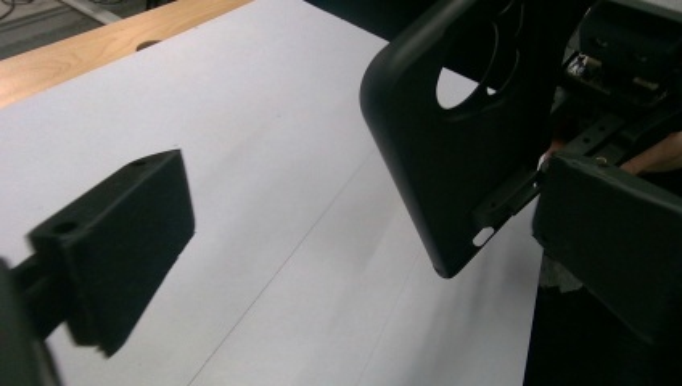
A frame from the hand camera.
Operator: Could you estimate how far pixel [301, 277] is from the camera in cm?
Robot: roughly 28cm
Operator: Is pixel [206, 243] further back in the scene than pixel [21, 98]? (Y/N)
Robot: N
Operator: What distance is pixel [57, 180] from the camera at in cm?
Robot: roughly 29cm
Operator: What's farther from the viewpoint: pixel [2, 190] or pixel [650, 129]?
Robot: pixel [2, 190]
Operator: How far is pixel [203, 307] from me, looking through this camera in cm?
Robot: roughly 25cm
Operator: How far apart, point to point, are pixel [203, 307] and pixel [2, 190] in cm?
Robot: roughly 19cm
